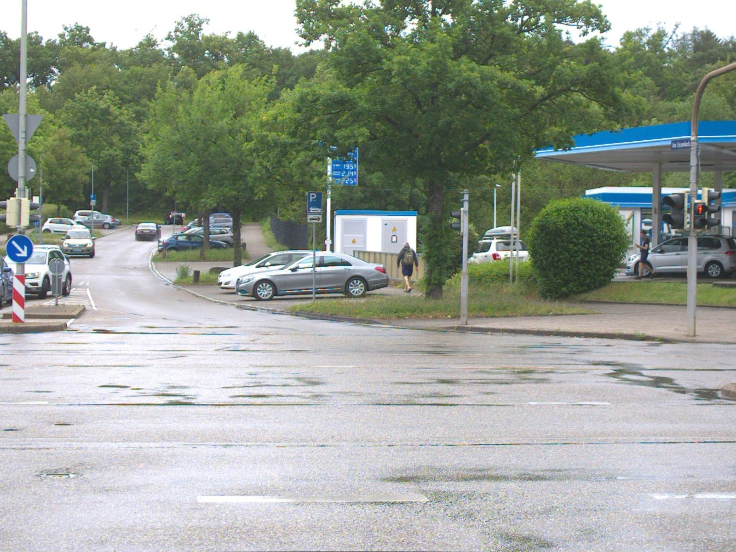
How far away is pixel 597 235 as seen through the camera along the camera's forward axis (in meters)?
44.6

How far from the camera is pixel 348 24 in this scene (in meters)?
40.0

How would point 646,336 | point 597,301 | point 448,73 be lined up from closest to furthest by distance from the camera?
1. point 646,336
2. point 448,73
3. point 597,301

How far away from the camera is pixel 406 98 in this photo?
3867 centimetres

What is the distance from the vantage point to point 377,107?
38.2 meters

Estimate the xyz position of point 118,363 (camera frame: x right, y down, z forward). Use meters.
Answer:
(-3.66, 1.27, 23.03)

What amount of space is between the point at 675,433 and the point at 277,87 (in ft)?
170

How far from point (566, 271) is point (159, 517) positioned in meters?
36.4

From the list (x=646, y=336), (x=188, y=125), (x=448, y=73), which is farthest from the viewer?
(x=188, y=125)

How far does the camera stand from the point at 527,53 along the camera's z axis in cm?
3948

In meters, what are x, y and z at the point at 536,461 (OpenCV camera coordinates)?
(1.33, 1.46, 12.50)

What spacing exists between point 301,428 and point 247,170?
49.5 m

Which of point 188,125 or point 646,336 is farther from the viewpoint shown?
point 188,125

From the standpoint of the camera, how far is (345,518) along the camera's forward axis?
9709mm

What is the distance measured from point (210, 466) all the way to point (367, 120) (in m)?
27.8

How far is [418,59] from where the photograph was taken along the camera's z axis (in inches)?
1466

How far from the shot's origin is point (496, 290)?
43.6 meters

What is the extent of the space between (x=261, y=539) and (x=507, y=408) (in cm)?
837

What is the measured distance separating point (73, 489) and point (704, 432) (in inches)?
261

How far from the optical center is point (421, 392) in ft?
61.0

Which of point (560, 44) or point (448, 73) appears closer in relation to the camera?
point (448, 73)

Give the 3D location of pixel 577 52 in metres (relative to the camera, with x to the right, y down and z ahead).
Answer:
(5.26, -5.54, 39.51)

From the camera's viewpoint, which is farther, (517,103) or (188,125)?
(188,125)
